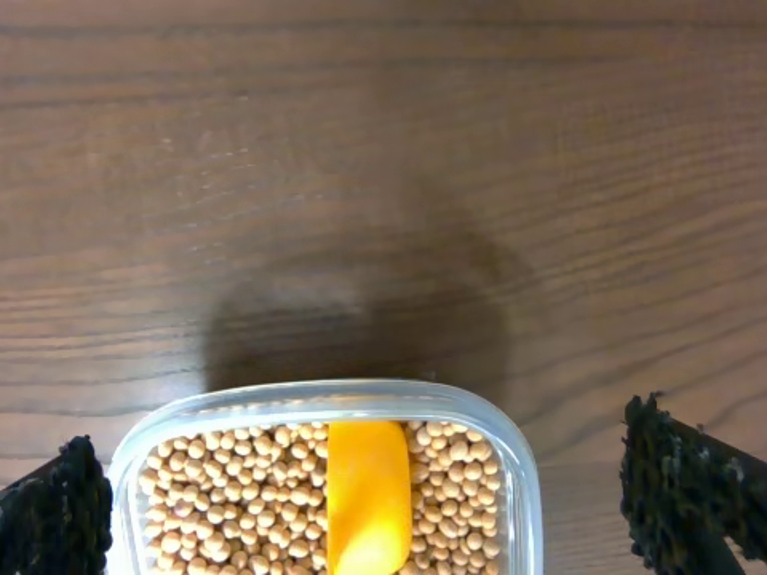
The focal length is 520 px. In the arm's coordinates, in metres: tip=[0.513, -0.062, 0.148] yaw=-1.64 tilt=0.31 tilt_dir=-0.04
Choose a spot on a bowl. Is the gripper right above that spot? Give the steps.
Bowl: at (393, 400)
Going straight down, the gripper lands at: (350, 320)
Error right in the image ≈ 0.016 m
Error up in the image ≈ -0.016 m
Image right, in the arm's axes = (cos(yaw), sin(yaw)) = (cos(-1.64), sin(-1.64)) = (-0.069, -0.998)
Image up, in the arm's axes = (-sin(yaw), cos(yaw)) = (0.998, -0.069)
Move = error right × image right + error up × image up = 0.016 × (-0.069, -0.998) + (-0.016) × (0.998, -0.069) = (-0.017, -0.015) m
New position = tip + move = (0.513, -0.062) + (-0.017, -0.015) = (0.496, -0.077) m
Distance to move = √((-0.017)² + (-0.015)²) = 0.023 m
Lined up (within 0.02 m)? 0.023 ≥ 0.02, so no
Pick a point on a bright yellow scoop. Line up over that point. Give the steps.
Bright yellow scoop: at (369, 463)
Going straight down, the gripper lands at: (350, 320)
Error right in the image ≈ 0.008 m
Error up in the image ≈ -0.041 m
Image right, in the arm's axes = (cos(yaw), sin(yaw)) = (cos(-1.64), sin(-1.64)) = (-0.069, -0.998)
Image up, in the arm's axes = (-sin(yaw), cos(yaw)) = (0.998, -0.069)
Move = error right × image right + error up × image up = 0.008 × (-0.069, -0.998) + (-0.041) × (0.998, -0.069) = (-0.041, -0.005) m
New position = tip + move = (0.513, -0.062) + (-0.041, -0.005) = (0.472, -0.067) m
Distance to move = √((-0.041)² + (-0.005)²) = 0.041 m
Lined up before moving (within 0.02 m)? 0.041 ≥ 0.02, so no
